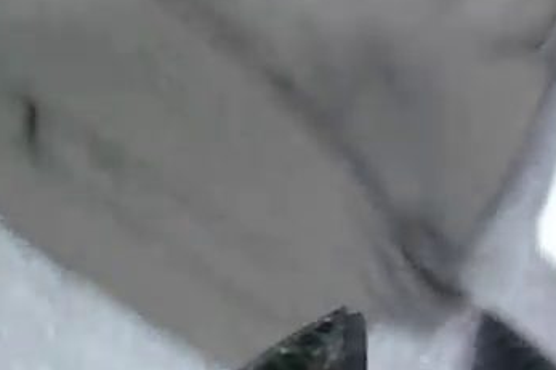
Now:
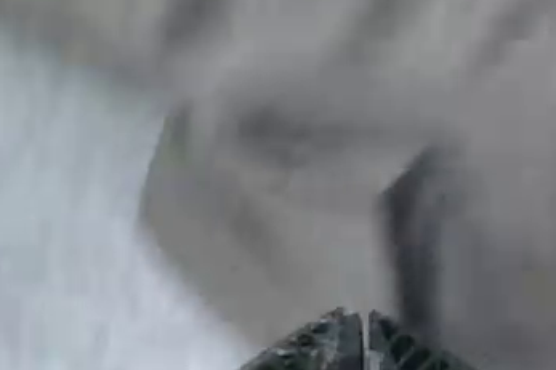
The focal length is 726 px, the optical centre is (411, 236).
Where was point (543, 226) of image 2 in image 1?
[319, 140]
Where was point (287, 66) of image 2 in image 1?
[55, 3]
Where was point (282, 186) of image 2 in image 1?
[68, 118]
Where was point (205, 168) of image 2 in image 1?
out of view
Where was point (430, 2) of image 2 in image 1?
out of view
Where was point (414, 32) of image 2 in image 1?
out of view
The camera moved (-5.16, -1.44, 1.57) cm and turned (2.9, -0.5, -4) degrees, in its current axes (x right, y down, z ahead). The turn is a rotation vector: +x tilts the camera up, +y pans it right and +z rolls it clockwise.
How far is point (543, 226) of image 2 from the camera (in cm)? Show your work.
Match in image 1: (319, 140)
Lens distortion: small
With the camera's turn undone = (319, 140) rotated by (-2.9, 0.5, 4) degrees = (332, 171)
Shift in x = 332 - 543 = -211 px
Pixels from centre = 332 - 411 = -79 px
Depth = (focal length * move right - pixels from centre * move ahead) / shift = (726 * (-5.16) - (-79) * 1.57) / (-211) = (-3746.16 - (-124.03)) / (-211) = -3622.13 / (-211) = 17.2 cm
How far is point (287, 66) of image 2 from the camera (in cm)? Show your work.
Match in image 1: (55, 3)
Lens distortion: small
With the camera's turn undone = (55, 3) rotated by (-2.9, 0.5, 4) degrees = (84, 20)
Shift in x = 84 - 287 = -203 px
Pixels from centre = 84 - 411 = -327 px
Depth = (focal length * move right - pixels from centre * move ahead) / shift = (726 * (-5.16) - (-327) * 1.57) / (-203) = (-3746.16 - (-513.39)) / (-203) = -3232.77 / (-203) = 15.9 cm
